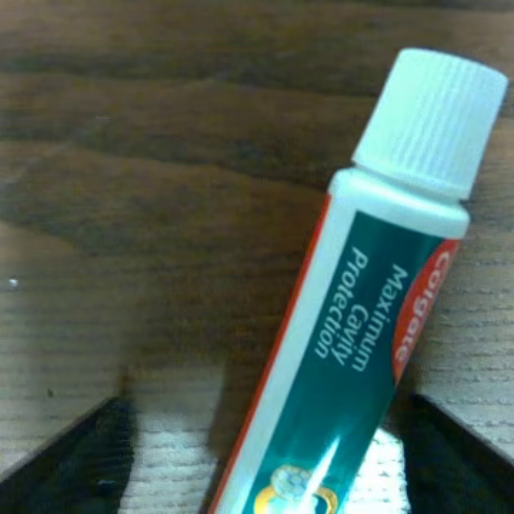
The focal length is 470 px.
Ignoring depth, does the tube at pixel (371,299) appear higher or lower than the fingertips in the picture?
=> Higher.
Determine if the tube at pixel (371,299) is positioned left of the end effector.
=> No.
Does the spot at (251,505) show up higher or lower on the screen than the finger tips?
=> Lower.
